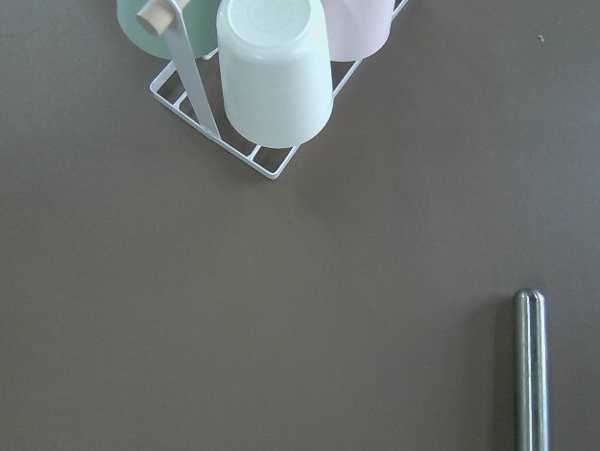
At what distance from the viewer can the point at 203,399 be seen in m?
0.350

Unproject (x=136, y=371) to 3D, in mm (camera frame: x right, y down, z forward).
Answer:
(-129, 115, 351)

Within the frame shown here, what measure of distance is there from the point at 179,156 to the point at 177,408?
0.205 metres

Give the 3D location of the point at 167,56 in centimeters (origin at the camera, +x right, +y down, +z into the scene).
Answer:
(-9.1, -11.6, 30.5)

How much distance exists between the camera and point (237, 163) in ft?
1.264

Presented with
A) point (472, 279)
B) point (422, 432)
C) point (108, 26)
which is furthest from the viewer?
point (108, 26)

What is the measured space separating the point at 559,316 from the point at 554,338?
0.060 ft

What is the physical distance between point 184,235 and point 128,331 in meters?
0.088

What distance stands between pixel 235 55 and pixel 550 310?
12.79 inches

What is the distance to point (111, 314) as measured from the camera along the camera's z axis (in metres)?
0.358

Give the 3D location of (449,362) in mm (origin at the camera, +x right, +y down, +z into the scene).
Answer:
(122, 111, 364)

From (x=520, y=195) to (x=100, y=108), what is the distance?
0.375 m

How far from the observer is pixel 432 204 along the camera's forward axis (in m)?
0.387

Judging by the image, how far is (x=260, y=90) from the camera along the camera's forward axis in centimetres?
25.1

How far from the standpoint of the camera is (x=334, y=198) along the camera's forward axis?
0.384 metres

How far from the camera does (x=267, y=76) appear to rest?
241mm

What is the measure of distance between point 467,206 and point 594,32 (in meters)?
0.219

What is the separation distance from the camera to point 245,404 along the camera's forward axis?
35.1 cm

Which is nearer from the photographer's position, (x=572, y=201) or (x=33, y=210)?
(x=33, y=210)

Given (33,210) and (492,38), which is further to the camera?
(492,38)

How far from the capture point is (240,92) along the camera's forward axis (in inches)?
10.24

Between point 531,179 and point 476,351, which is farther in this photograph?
point 531,179

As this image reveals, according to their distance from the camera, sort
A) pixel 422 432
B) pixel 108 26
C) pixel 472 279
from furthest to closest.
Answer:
1. pixel 108 26
2. pixel 472 279
3. pixel 422 432
